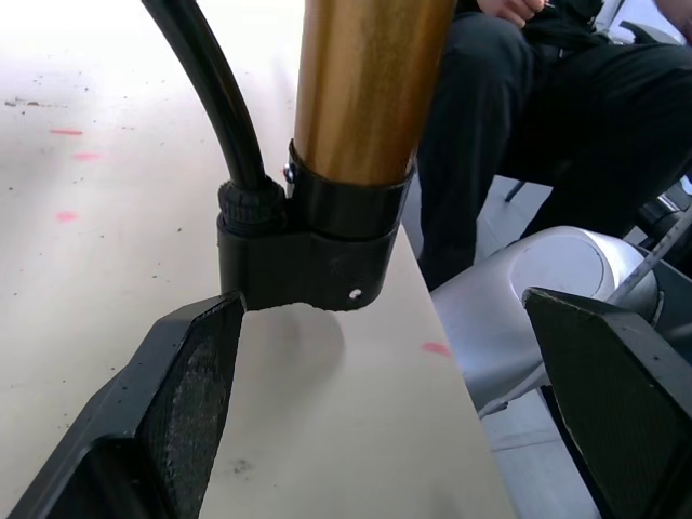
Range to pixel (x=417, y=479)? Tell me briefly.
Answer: About 105 millimeters from the camera.
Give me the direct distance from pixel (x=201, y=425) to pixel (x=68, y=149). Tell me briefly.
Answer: Estimated: 148 millimeters.
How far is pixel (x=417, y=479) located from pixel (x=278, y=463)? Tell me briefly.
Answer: I get 35 millimeters.
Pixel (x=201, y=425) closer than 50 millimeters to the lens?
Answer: No
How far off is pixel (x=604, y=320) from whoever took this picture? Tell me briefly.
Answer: Around 75 millimeters.
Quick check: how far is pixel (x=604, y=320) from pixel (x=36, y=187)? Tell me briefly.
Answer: About 178 millimeters apart.
